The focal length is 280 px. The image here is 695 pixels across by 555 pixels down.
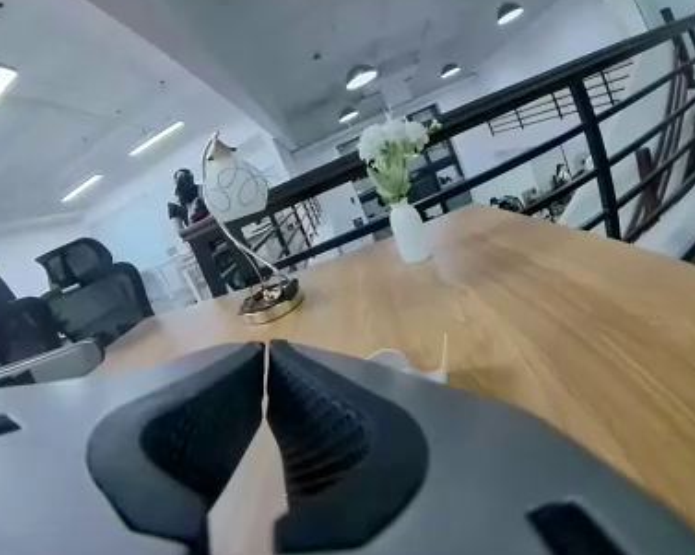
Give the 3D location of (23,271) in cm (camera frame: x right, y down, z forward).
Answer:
(-581.8, 32.7, 303.0)

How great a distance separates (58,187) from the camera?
136.24 inches

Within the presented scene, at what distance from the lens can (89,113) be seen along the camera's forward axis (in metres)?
2.580

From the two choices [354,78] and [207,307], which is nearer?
[207,307]

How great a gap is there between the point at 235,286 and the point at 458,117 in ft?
3.205

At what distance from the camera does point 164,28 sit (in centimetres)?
95.0

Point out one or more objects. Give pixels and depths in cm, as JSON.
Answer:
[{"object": "case", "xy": [404, 360], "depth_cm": 31.5}]

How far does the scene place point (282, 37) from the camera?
3006mm

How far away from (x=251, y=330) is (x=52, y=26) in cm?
370.1

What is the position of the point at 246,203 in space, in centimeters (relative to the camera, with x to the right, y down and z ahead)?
(-18.6, -13.4, 48.0)

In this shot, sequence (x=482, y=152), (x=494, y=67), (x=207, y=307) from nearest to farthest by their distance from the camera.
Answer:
(x=207, y=307) → (x=494, y=67) → (x=482, y=152)

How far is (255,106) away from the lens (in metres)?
2.862

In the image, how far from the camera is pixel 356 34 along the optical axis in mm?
3660

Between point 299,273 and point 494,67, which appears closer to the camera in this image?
point 299,273

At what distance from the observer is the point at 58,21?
3.297 ft

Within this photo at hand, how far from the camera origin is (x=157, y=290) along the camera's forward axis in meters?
4.319

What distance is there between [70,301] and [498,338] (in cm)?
129.4

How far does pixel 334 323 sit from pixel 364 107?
6485mm
